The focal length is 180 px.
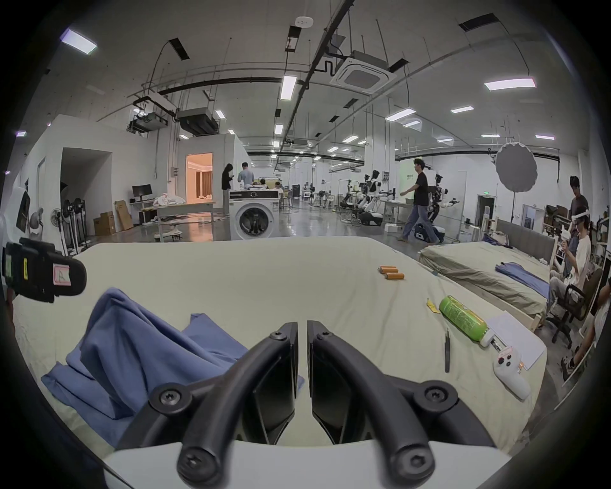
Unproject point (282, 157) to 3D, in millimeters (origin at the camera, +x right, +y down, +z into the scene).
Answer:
(-1018, -3878, 7378)

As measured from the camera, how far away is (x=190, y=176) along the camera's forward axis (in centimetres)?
605.2

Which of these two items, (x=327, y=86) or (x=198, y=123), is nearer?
(x=198, y=123)

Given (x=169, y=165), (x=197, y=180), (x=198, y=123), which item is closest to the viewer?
(x=198, y=123)

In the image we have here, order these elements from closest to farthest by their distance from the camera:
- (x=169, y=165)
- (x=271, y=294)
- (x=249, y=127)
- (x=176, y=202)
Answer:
(x=271, y=294) → (x=176, y=202) → (x=169, y=165) → (x=249, y=127)

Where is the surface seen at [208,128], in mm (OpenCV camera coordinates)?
(-3421, -4093, 4895)

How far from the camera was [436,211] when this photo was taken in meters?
3.354

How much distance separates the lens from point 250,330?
1.120 ft

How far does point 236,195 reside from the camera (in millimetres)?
1939

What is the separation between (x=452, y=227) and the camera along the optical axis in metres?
3.563

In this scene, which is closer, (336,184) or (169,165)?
(169,165)

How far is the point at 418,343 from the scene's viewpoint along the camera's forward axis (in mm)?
295

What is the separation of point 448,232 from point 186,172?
8.889 meters

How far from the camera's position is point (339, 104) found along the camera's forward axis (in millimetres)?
6705

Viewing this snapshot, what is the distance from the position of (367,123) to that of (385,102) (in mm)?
1334

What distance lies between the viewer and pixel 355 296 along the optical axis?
18.87 inches

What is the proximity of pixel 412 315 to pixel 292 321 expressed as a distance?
0.299 m

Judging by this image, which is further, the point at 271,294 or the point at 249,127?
the point at 249,127

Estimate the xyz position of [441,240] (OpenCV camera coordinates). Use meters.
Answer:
(3.093, -0.104, 3.377)

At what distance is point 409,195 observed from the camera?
4.748m

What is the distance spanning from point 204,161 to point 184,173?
952mm

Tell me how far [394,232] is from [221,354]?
4619 millimetres

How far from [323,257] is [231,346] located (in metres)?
0.542
